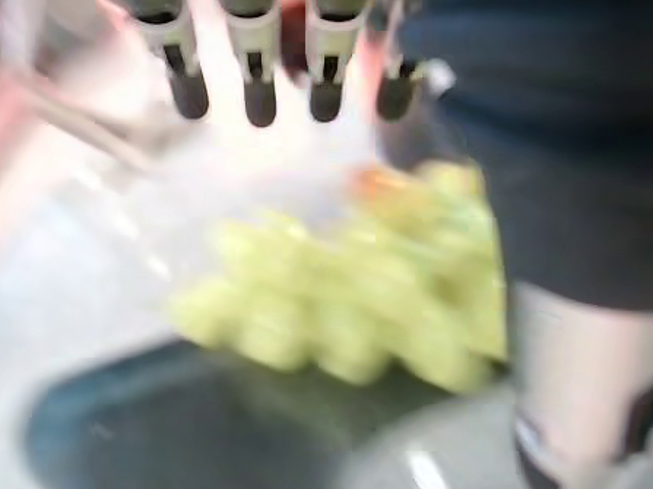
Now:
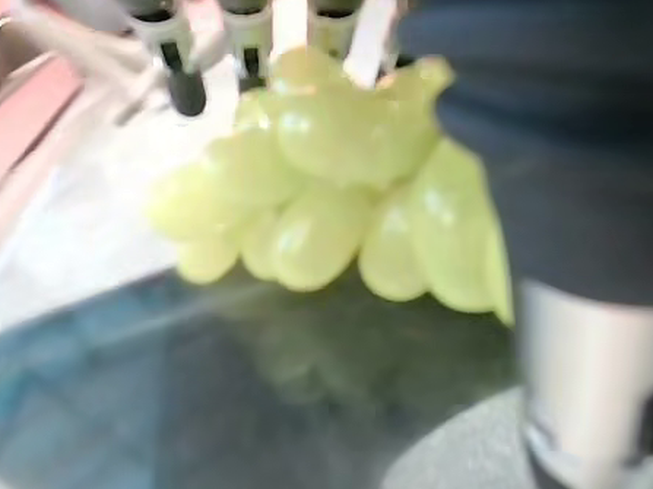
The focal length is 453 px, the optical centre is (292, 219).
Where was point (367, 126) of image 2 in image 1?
[347, 291]
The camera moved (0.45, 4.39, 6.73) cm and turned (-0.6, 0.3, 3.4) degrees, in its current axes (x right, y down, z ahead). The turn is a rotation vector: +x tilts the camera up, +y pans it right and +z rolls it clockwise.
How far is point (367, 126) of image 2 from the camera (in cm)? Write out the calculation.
Same point in image 1: (347, 291)
Lens distortion: small
Without the rotation = (347, 291) rotated by (0.6, -0.3, -3.4) degrees = (349, 283)
Parallax in y = 283 − 126 = 157 px
Pixels from centre = 283 − 219 = 64 px
Depth = (focal length × move down − pixels from centre × move ahead) ÷ parallax = (453 × 4.39 − 64 × 6.73) ÷ 157 = (1988.67 − 430.72) ÷ 157 = 1557.95 ÷ 157 = 9.9 cm
